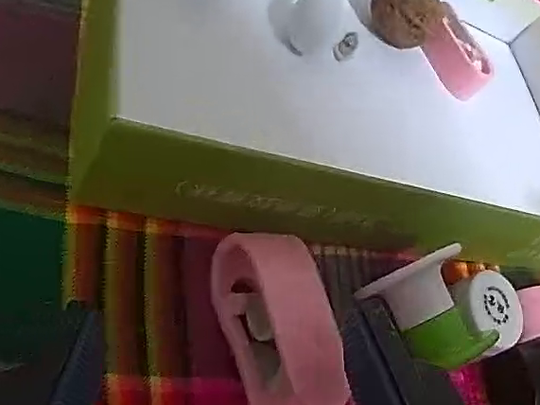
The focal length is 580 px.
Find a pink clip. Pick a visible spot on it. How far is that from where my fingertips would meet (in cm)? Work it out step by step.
Where the fingertips would meet: pixel (222, 317), depth ≈ 13.1 cm
Pink clip: pixel (283, 379), depth ≈ 13.1 cm
Ahead = object depth - fingertip depth = 13.1 - 13.1 = 0.0 cm
Right of the fingertips ≈ 1.4 cm
Down from the fingertips ≈ 1.6 cm
Total distance = √(ahead² + right² + down²) = √(0.0² + 1.4² + 1.6²) = 2.1 cm
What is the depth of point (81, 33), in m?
0.169
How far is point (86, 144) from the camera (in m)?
0.131
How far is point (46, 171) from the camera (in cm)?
14.2
